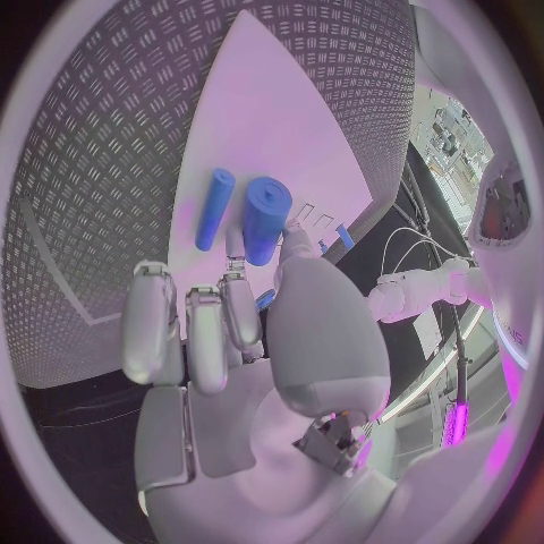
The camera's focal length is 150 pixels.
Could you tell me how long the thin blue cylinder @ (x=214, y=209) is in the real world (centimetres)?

about 5.0 centimetres

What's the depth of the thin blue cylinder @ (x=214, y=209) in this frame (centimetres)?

about 8.7 centimetres

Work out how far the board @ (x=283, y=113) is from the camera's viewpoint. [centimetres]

about 7.7 centimetres

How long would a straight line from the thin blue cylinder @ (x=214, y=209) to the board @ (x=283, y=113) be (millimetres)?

about 66 millimetres

